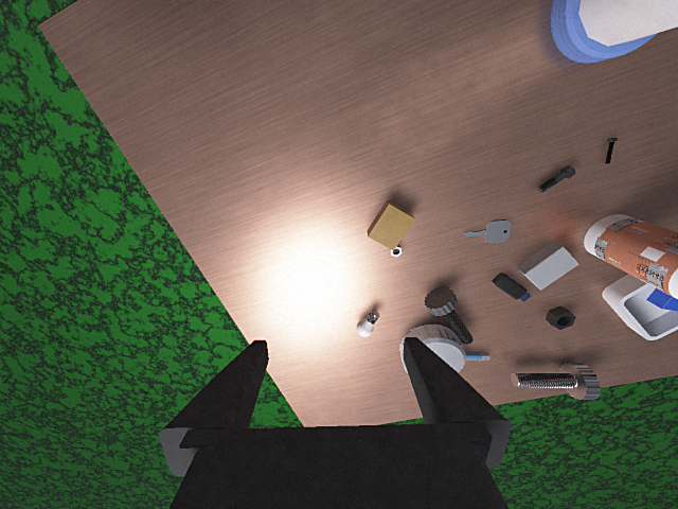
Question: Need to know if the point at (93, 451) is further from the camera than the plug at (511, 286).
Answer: yes

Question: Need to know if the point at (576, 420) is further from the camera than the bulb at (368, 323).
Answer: yes

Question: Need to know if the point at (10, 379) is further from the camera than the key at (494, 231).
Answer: yes

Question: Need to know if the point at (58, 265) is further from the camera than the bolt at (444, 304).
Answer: yes

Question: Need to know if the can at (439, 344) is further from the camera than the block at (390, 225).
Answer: yes

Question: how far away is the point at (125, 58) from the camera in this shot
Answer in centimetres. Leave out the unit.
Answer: 24.9

